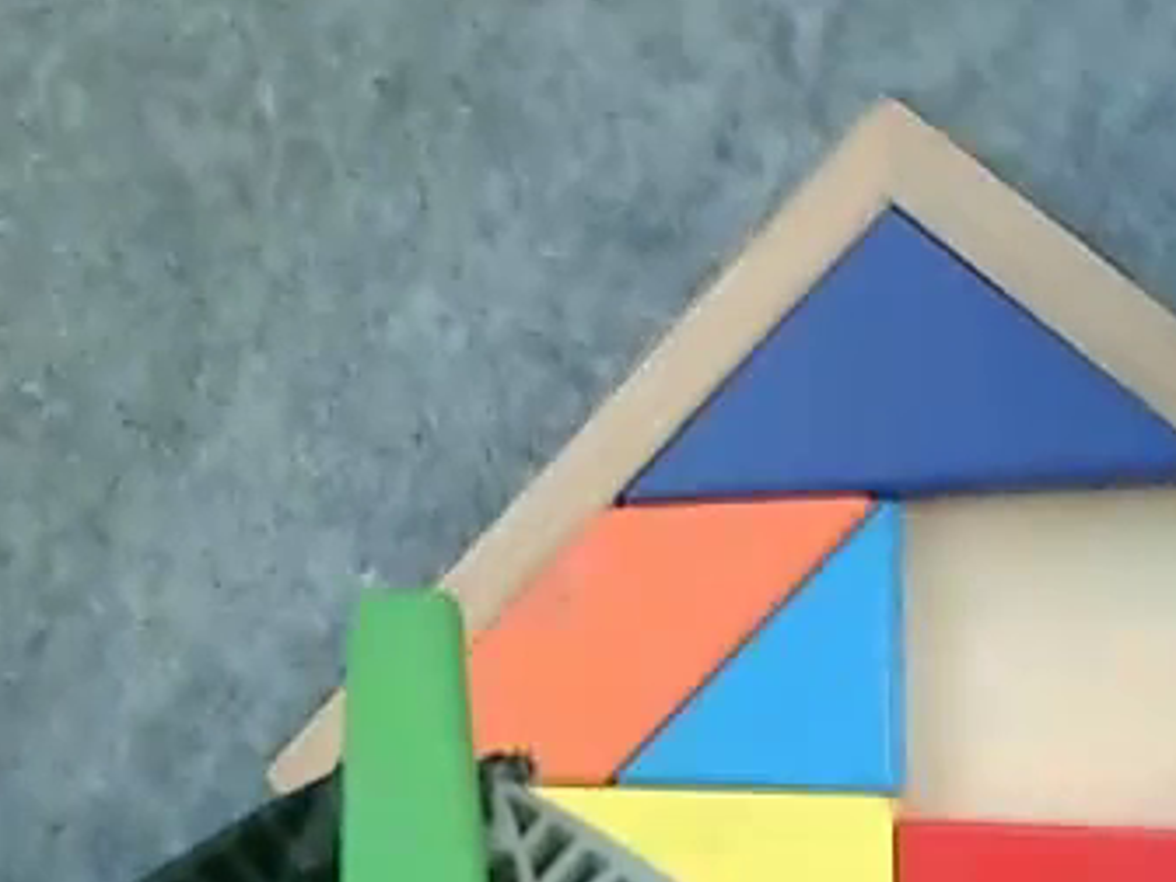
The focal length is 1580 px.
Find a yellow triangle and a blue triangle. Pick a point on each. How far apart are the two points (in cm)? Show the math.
Yellow triangle: pixel (792, 869), depth ≈ 19.0 cm
Blue triangle: pixel (901, 383), depth ≈ 19.0 cm
Gap in the image plane ≈ 6.0 cm
Depth gap = 19.0 − 19.0 = 0.0 cm
Total distance = √(gap in the image plane² + depth gap²) = √(6.0² + 0.0²) = 6.0 cm
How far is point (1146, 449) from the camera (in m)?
0.177
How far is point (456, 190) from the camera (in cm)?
22.9
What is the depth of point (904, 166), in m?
0.194
